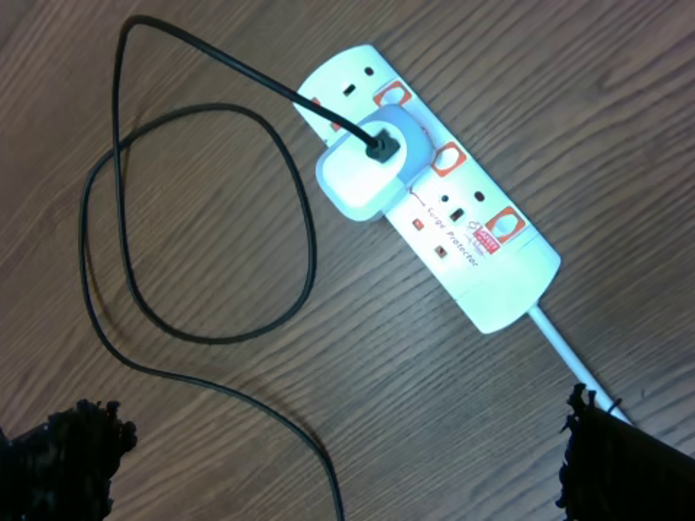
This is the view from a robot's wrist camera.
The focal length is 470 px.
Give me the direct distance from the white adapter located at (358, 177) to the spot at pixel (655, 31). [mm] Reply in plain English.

Best guess: 198 mm.

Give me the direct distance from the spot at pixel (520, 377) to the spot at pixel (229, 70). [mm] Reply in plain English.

Estimated: 309 mm.

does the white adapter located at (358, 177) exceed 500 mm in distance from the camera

Nope.

